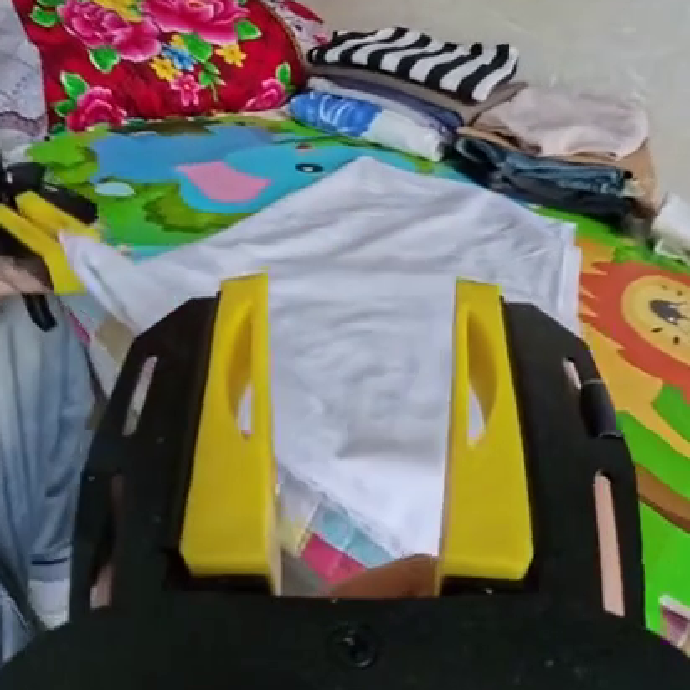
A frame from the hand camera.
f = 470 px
If I'm looking through this camera, how far away is the point at (526,128), in centimetres? Return JSON.
=> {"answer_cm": 94.7}
Length of the straight line joining the point at (334,19) and the point at (526,128), in centimetres? Return JSON.
=> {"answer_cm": 108.2}
How much farther from the camera is the point at (334,19) than the point at (138,453), in centimetres? Return JSON.
=> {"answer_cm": 147.3}
Are the camera and the point at (44,345) separated by more than 30 cm? Return JSON.
=> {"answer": true}
depth from camera for the point at (2,442)
(in centimetres) Return JSON.
=> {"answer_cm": 56.3}
Estimate depth: the point at (185,106). (in centimetres) Return JSON.
=> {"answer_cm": 115.3}
